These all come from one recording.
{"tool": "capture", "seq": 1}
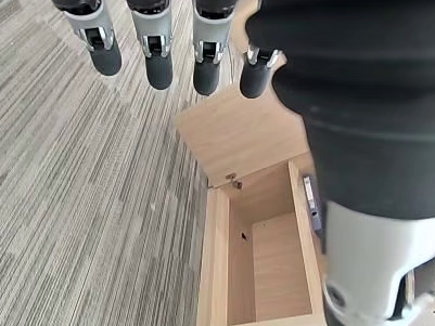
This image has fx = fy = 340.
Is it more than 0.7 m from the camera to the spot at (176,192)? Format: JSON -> {"estimate": true}
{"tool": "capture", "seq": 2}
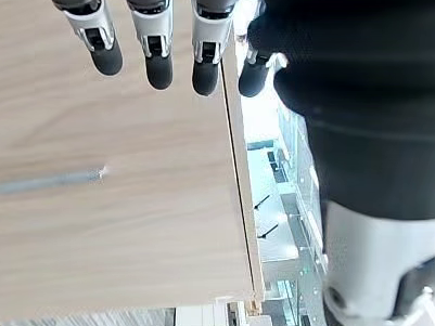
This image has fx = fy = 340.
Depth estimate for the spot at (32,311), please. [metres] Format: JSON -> {"estimate_m": 0.7}
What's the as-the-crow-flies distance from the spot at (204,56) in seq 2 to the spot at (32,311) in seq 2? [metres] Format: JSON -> {"estimate_m": 0.7}
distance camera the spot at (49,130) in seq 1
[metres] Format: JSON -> {"estimate_m": 0.9}
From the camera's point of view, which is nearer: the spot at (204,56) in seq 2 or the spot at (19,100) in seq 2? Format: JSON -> {"estimate": "spot at (204,56) in seq 2"}
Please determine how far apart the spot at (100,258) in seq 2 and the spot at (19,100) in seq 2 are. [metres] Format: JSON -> {"estimate_m": 0.3}
